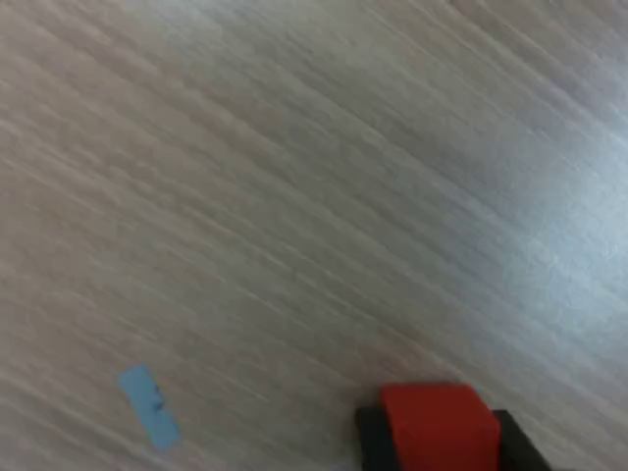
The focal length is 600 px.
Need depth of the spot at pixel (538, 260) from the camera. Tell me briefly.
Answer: The z-distance from the camera to the spot at pixel (538, 260) is 6.6 in.
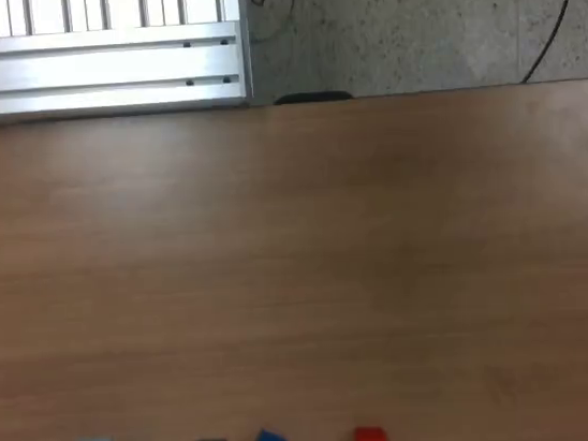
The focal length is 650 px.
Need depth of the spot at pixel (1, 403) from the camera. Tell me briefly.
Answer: The z-distance from the camera to the spot at pixel (1, 403) is 23.5 in.
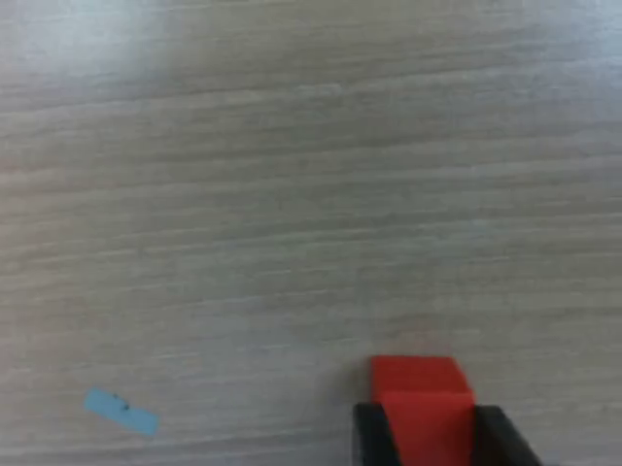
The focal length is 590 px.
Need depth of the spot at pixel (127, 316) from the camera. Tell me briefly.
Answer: The z-distance from the camera to the spot at pixel (127, 316) is 7.0 in.
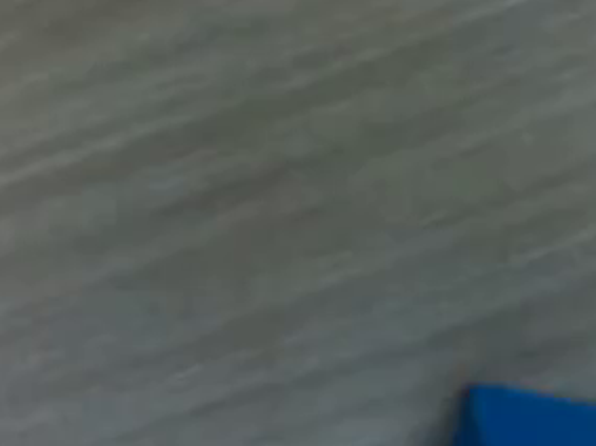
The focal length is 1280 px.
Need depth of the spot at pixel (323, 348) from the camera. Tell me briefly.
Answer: The z-distance from the camera to the spot at pixel (323, 348) is 7.0 in.
